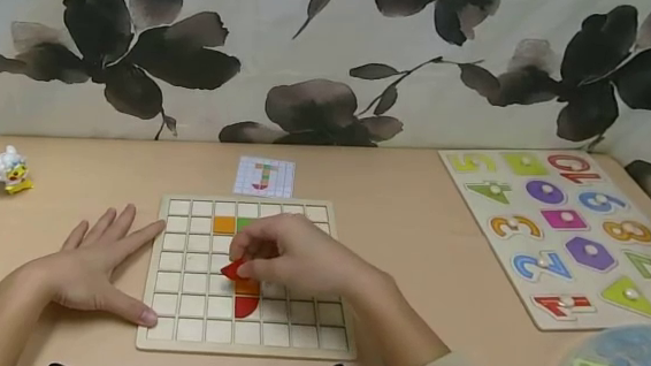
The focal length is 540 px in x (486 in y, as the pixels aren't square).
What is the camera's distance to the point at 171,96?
69.2 cm

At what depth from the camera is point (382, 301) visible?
1.672 ft

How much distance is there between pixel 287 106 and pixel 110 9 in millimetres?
277

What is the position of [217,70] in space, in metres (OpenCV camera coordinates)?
(-0.134, -0.157, 0.658)

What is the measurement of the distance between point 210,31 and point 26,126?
0.34m

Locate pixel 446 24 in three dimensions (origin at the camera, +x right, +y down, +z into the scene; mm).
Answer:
(142, -209, 654)

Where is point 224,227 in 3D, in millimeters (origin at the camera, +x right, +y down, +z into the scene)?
(-124, 60, 670)

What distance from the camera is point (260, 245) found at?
0.59 metres

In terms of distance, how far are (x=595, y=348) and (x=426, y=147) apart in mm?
331

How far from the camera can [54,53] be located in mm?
609

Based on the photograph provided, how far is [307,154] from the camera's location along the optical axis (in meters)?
0.81

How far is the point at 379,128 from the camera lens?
800mm

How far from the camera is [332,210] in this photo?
0.73 meters

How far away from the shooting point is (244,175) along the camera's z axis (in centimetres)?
74.6

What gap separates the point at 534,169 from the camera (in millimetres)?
850
